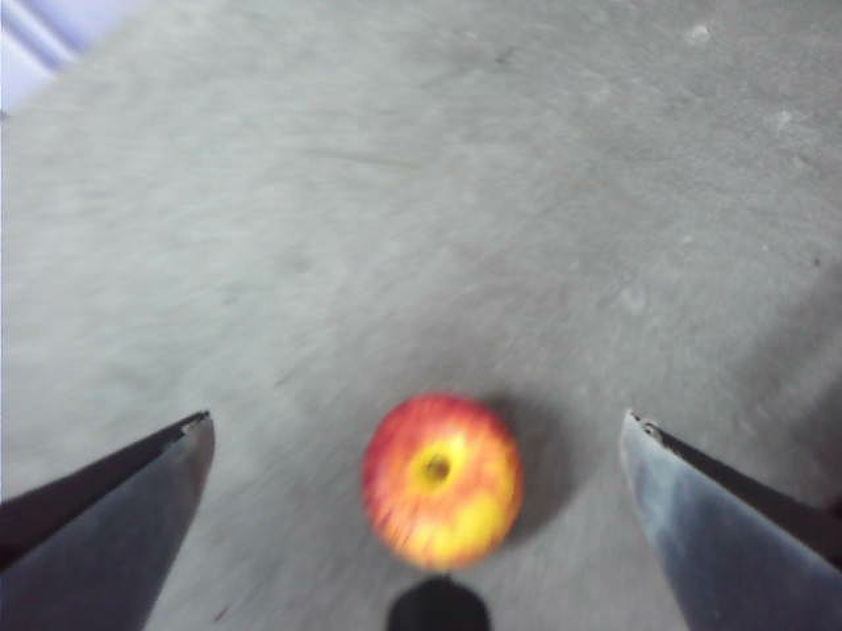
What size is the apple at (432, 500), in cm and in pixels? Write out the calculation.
Physical size: about 7.0 cm
Edges: (404, 557), (481, 403)
Size in the image = sqrt((481 - 404)^2 + (557 - 403)^2) = 172 px
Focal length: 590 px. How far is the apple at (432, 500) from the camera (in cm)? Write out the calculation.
Distance = focal length * physical size / size in the image = 590 * 7.0 / 172 = 24.0 cm
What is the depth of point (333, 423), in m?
0.328
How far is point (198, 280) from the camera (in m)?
0.393
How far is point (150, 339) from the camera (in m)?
0.386
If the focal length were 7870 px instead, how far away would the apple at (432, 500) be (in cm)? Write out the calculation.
Distance = focal length * physical size / size in the image = 7870 * 7.0 / 172 = 320.3 cm
